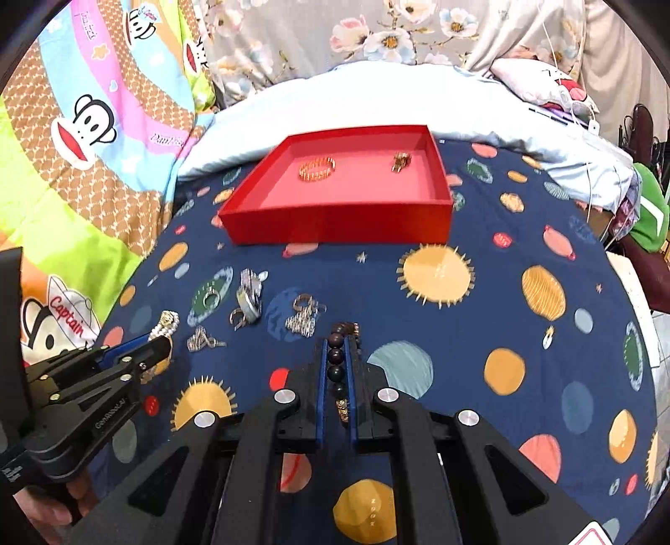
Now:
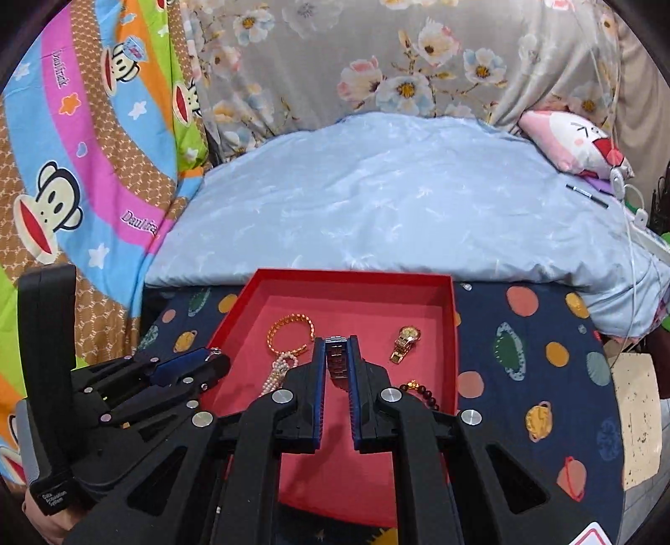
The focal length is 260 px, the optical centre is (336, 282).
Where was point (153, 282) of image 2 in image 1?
[187, 173]
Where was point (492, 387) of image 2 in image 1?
[468, 182]
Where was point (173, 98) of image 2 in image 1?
[184, 53]
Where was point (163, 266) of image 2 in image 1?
[198, 158]
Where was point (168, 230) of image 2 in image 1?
[193, 144]
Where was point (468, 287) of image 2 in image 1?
[442, 141]
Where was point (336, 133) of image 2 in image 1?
[329, 76]
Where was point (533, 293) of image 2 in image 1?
[493, 148]
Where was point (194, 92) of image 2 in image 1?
[201, 48]
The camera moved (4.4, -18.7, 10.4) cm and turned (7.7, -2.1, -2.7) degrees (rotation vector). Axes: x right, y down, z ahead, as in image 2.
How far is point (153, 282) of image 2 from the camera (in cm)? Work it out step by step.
In image 1: (187, 173)
Lens distortion: too large to triangulate
Depth by eye ~ 40.1 cm
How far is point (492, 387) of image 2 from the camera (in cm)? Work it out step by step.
In image 1: (468, 182)
Lens distortion: too large to triangulate
Depth by eye ~ 20.5 cm
